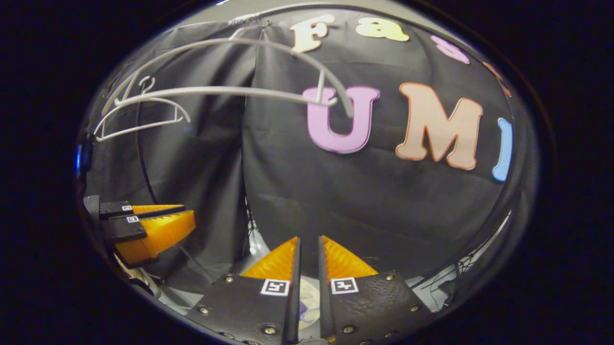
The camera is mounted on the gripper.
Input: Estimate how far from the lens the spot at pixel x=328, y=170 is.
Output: approximately 0.604 m
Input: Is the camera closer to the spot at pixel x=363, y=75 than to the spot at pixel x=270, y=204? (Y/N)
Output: Y
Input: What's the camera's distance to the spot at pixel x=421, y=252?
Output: approximately 0.470 m
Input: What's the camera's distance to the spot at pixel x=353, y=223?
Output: approximately 0.597 m
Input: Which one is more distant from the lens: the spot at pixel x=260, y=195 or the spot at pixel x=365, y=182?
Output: the spot at pixel x=260, y=195
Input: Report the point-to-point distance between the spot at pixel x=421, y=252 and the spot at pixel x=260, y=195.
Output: approximately 0.879 m
